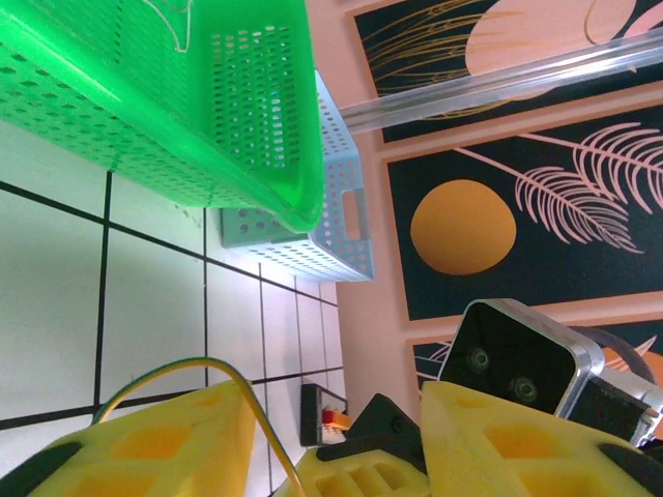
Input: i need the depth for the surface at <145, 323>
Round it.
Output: 25 cm.
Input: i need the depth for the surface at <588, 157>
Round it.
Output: 70 cm.
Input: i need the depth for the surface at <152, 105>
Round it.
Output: 13 cm.
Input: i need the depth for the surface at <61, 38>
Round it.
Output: 10 cm.
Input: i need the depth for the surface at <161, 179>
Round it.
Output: 23 cm.
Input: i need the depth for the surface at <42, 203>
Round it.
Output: 20 cm.
